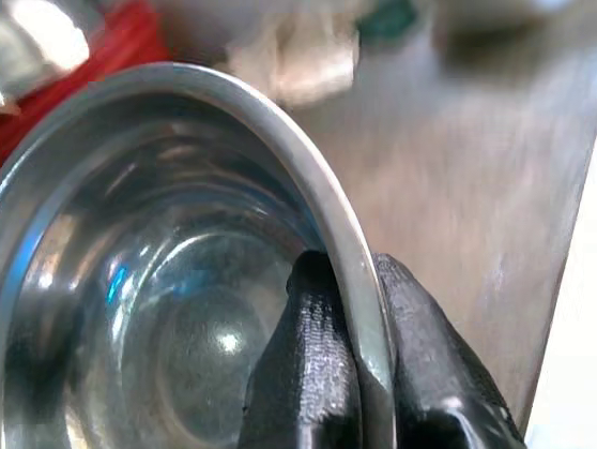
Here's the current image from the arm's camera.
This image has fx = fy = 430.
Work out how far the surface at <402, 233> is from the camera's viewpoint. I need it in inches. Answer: 8.5
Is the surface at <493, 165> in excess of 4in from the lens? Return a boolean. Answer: true
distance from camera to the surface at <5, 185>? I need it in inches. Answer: 5.2
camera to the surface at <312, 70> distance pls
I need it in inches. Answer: 15.7
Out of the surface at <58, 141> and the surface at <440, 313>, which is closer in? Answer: surface at <440, 313>
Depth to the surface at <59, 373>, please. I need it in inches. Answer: 5.8
